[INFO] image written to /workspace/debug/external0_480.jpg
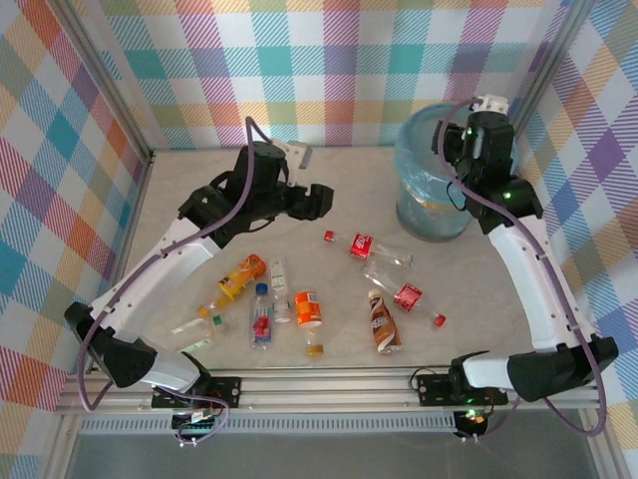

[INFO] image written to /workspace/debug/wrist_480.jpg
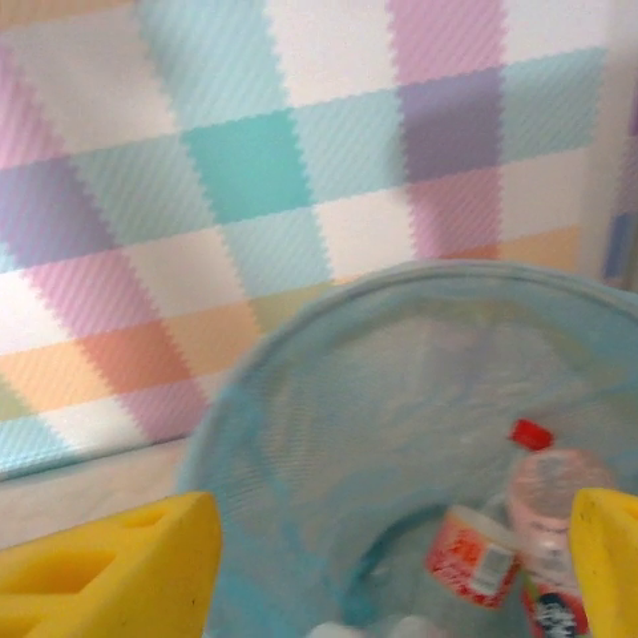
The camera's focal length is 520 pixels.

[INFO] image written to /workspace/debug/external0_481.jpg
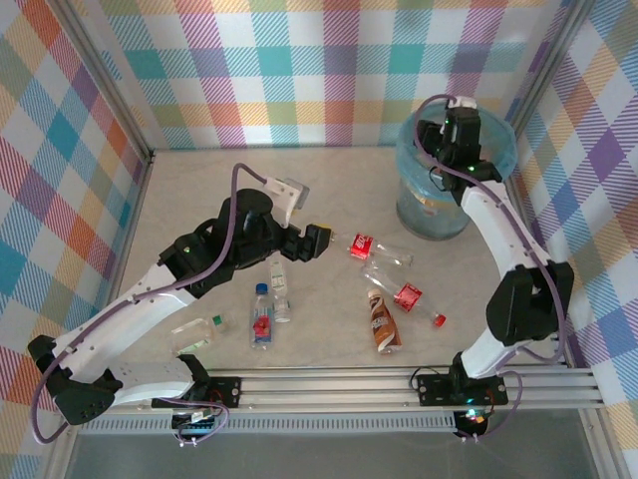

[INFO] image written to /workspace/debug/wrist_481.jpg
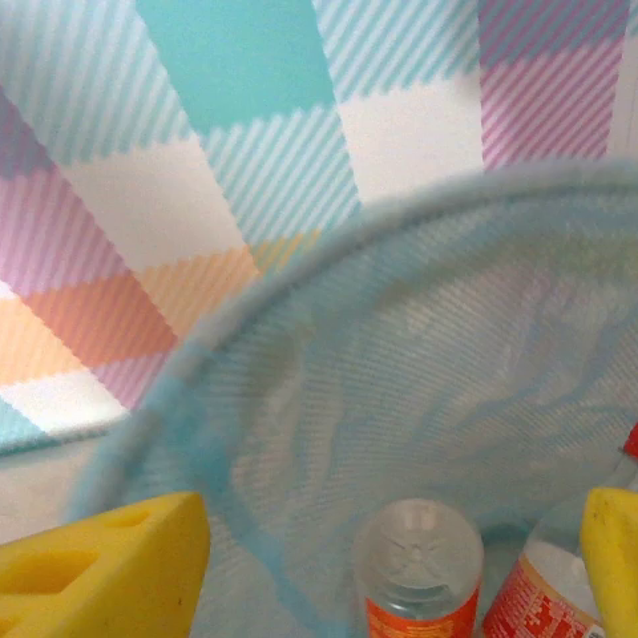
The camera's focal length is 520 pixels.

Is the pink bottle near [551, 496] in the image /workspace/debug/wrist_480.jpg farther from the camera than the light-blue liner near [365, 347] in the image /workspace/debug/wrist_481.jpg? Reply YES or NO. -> YES
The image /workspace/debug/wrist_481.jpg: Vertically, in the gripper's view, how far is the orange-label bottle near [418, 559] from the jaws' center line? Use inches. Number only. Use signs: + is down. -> 5
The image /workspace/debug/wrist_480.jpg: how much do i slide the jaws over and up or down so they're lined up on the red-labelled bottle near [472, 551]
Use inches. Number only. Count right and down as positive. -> (2, 9)
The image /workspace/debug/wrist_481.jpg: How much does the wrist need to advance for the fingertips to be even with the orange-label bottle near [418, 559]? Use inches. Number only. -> 4
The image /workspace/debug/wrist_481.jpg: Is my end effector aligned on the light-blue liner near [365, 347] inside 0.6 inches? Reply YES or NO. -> NO
